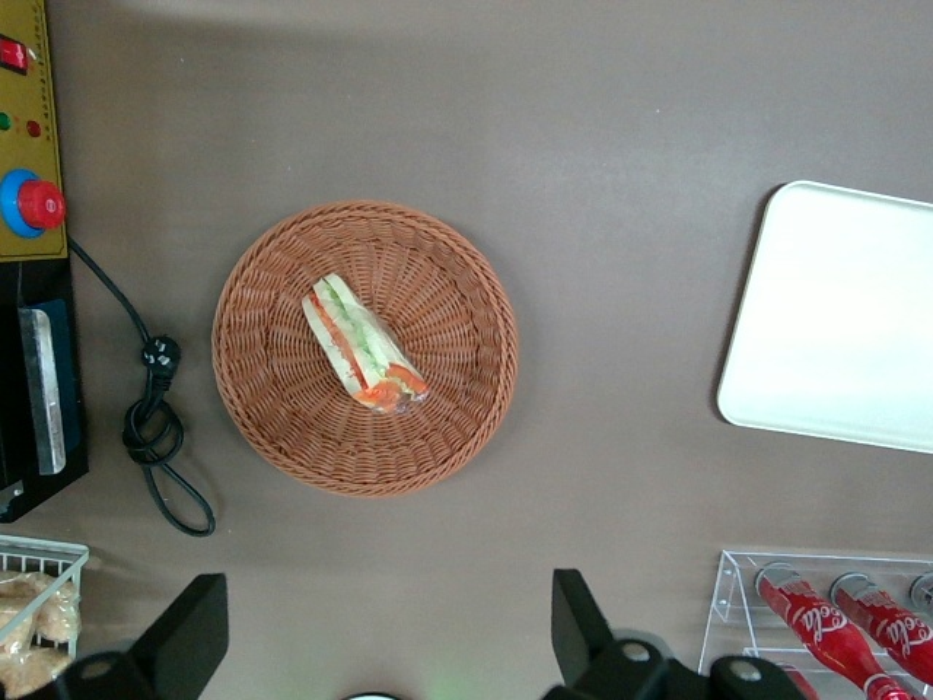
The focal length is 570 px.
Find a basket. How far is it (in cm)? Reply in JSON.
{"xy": [279, 263], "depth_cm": 55.2}
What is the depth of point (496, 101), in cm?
55.9
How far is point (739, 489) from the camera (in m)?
0.648
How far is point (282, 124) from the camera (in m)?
0.555
